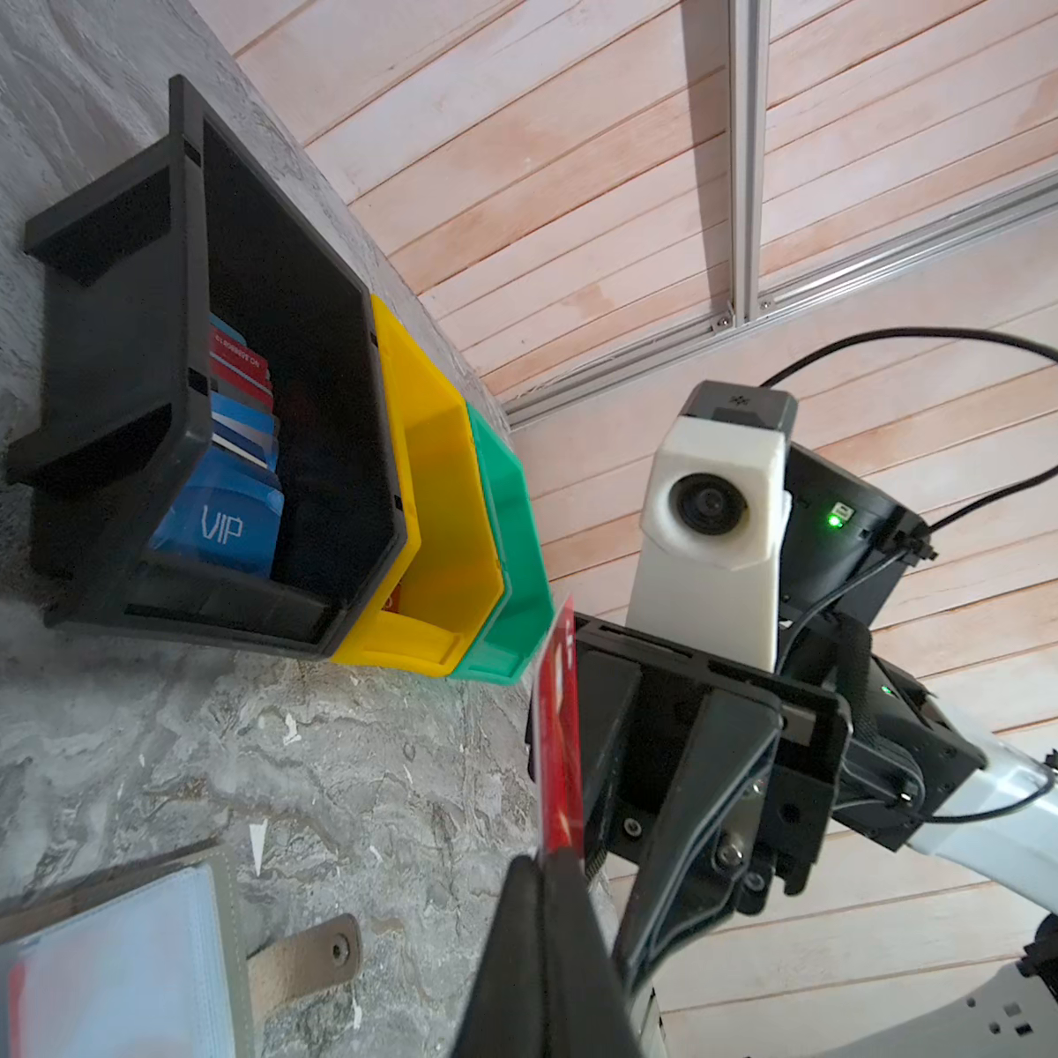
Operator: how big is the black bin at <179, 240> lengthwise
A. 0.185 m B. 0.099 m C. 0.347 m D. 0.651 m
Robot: A
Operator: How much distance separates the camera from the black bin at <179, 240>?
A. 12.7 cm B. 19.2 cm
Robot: B
